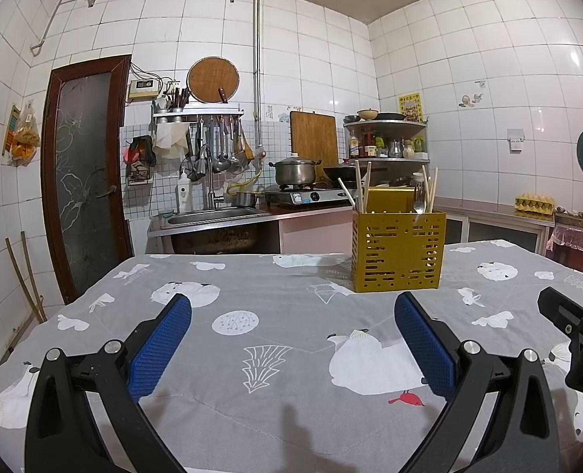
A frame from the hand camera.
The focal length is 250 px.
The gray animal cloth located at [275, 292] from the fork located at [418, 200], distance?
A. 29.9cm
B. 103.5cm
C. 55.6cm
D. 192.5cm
A. 29.9cm
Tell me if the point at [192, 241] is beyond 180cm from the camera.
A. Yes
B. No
B. No
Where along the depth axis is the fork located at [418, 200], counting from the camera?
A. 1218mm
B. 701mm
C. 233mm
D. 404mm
D. 404mm
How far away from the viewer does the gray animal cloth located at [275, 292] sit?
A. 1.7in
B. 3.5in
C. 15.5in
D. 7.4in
C. 15.5in
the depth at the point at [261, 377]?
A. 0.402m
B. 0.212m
B. 0.212m
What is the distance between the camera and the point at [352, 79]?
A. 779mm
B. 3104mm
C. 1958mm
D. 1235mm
C. 1958mm
